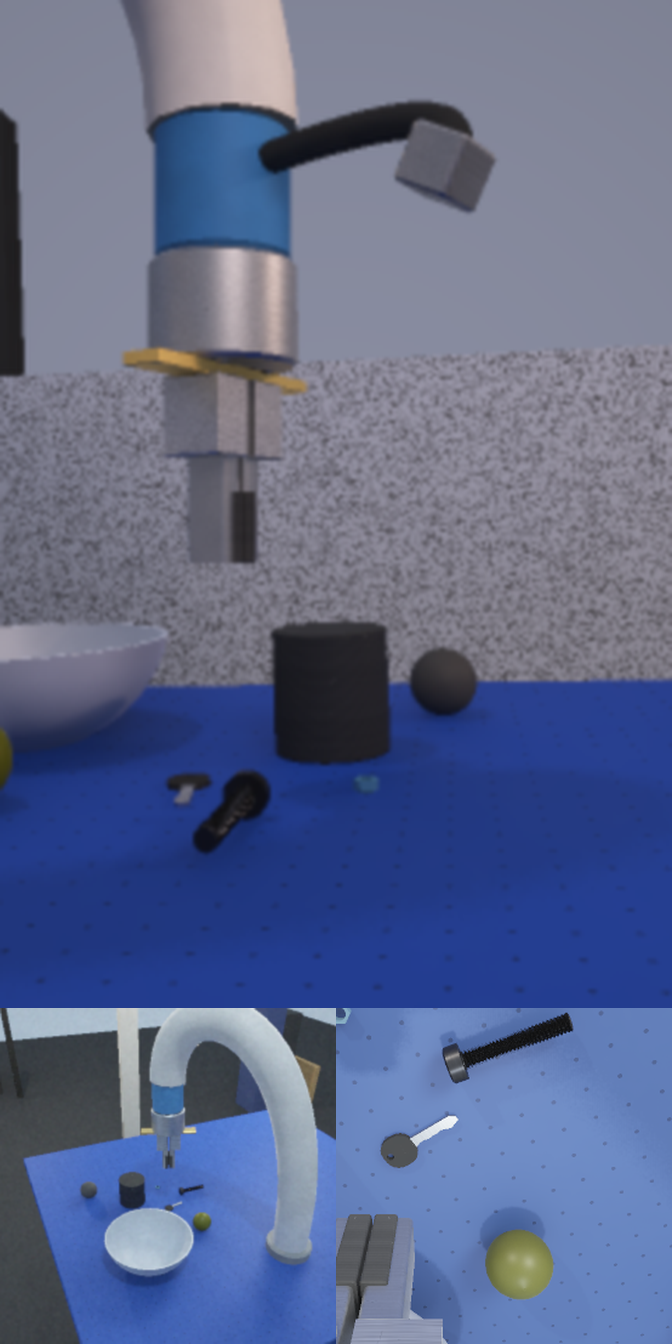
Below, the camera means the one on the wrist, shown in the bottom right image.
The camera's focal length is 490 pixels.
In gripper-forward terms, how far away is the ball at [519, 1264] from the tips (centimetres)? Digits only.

7.1

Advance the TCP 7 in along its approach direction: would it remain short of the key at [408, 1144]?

No.

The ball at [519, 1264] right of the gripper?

Yes.

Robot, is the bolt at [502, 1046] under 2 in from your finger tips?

No.

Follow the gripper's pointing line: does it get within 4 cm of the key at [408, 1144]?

Yes.

